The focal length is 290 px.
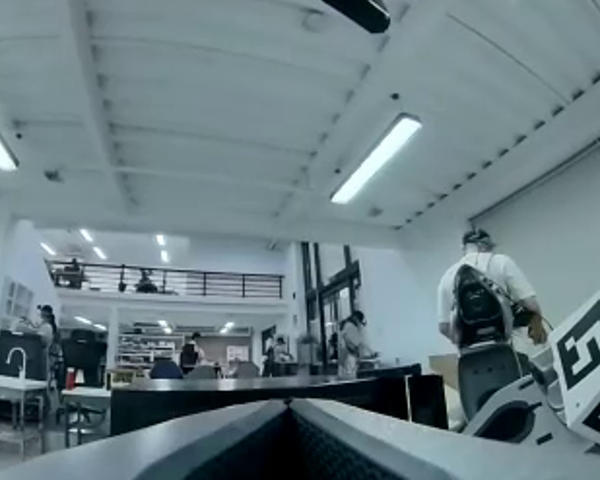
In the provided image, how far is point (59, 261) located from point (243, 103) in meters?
4.02

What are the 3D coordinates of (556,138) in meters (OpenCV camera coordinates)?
(2.489, -0.997, 2.276)

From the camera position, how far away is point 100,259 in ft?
13.70

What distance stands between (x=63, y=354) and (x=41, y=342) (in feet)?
1.12

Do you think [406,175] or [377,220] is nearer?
[406,175]

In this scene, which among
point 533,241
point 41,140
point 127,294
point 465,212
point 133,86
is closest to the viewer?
point 133,86

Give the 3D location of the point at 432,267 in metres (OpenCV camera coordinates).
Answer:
(1.778, 0.359, 3.763)

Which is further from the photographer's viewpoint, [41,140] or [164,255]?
[164,255]

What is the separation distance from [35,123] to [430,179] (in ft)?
12.94

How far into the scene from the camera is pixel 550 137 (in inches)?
91.46

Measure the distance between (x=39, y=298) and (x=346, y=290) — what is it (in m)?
5.06

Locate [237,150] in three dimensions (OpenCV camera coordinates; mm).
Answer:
(-557, -811, 2563)

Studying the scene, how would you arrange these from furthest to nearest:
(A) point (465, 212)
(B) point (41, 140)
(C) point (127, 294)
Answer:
(C) point (127, 294) > (A) point (465, 212) > (B) point (41, 140)

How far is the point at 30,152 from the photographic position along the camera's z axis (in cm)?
211.0

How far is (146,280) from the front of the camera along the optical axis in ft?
13.53

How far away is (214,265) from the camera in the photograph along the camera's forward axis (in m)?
4.50

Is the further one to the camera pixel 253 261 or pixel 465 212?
pixel 253 261

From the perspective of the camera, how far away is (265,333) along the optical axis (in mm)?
4804

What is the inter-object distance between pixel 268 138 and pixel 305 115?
0.40m

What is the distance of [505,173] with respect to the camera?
2.81 metres

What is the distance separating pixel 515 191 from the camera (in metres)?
2.85

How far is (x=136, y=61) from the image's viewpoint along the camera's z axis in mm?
1606

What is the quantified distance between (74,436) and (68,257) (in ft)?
9.89
